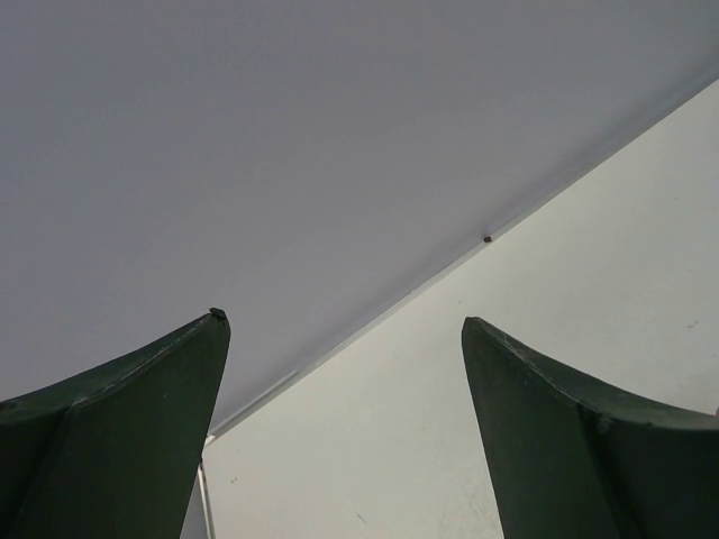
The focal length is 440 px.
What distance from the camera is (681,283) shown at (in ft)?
1.380

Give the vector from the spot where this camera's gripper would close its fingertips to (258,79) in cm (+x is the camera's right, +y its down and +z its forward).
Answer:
(-6.9, -16.4, 18.1)

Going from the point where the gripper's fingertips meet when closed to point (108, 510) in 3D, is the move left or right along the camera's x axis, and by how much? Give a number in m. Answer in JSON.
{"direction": "left", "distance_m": 0.041}

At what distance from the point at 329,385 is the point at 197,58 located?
0.400m

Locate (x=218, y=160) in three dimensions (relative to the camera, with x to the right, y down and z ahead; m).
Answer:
(-0.114, -0.094, 0.362)

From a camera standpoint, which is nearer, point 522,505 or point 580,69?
point 522,505

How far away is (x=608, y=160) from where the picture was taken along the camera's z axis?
52.3cm

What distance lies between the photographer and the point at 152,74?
0.301 m

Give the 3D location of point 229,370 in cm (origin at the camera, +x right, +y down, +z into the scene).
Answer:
(-16.3, 12.2, 56.4)

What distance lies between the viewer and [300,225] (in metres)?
0.444

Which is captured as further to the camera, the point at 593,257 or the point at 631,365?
the point at 593,257

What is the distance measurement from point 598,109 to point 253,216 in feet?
1.308

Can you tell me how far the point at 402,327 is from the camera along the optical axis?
1.818 feet

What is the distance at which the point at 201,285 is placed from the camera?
44.8cm

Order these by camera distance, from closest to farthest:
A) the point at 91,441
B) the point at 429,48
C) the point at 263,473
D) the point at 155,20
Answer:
the point at 91,441, the point at 155,20, the point at 429,48, the point at 263,473

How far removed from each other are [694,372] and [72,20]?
21.26 inches

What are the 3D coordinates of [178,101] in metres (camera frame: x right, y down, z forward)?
(-0.130, -0.126, 0.319)

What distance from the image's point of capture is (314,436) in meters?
0.543

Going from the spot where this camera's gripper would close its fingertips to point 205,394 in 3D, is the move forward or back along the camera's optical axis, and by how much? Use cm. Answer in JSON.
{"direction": "back", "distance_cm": 1.9}

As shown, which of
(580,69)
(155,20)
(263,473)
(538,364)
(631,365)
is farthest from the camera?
(263,473)

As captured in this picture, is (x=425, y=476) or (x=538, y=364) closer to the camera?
(x=538, y=364)

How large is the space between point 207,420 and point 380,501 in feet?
1.291

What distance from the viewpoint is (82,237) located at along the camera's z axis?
14.26 inches

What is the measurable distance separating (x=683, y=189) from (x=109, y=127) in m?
0.543

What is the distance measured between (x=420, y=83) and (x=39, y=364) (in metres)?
0.455

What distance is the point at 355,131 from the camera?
394mm

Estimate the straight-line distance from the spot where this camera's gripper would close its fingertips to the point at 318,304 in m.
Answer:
0.396
